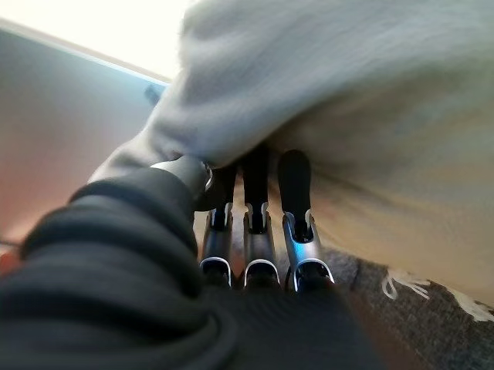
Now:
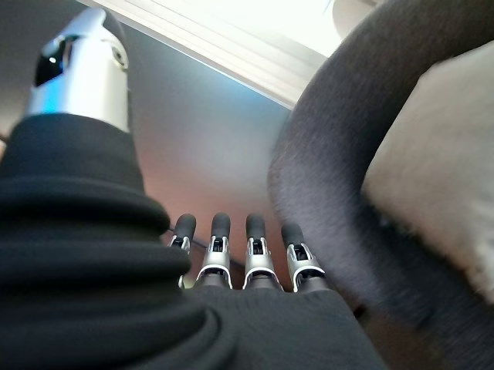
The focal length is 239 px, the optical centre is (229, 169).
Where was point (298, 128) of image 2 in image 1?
hidden
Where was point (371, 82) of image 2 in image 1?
hidden
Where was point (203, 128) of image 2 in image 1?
[103, 128]
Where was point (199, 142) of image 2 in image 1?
[102, 145]
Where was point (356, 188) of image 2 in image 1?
hidden
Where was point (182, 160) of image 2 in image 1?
[85, 170]
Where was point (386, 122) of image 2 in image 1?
hidden
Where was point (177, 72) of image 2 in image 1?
[51, 63]
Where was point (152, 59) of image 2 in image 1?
[12, 51]
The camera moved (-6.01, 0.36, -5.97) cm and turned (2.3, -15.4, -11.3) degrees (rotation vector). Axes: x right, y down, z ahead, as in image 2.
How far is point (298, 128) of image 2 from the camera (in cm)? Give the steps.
Same point in image 1: hidden, so can't triangulate
Depth ≈ 86.2 cm
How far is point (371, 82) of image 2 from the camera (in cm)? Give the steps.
Same point in image 1: hidden, so can't triangulate
Depth ≈ 73.6 cm
